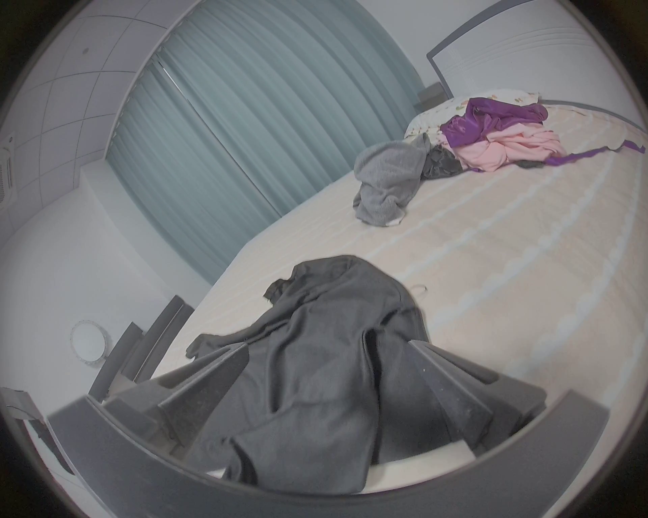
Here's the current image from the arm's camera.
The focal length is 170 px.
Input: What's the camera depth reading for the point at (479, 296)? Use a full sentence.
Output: The point at (479, 296) appears at a camera distance of 0.127 m.
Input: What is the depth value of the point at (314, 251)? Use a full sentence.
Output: The range from the camera to the point at (314, 251) is 0.423 m.
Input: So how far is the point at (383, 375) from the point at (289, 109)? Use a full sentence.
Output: The point at (383, 375) and the point at (289, 109) sit about 1.649 m from each other.
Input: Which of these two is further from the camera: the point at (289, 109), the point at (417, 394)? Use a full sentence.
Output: Given the point at (289, 109) and the point at (417, 394), the farther one from the lens is the point at (289, 109).
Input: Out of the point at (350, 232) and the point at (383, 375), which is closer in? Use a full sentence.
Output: Between the point at (350, 232) and the point at (383, 375), the one that comes first in depth is the point at (383, 375).
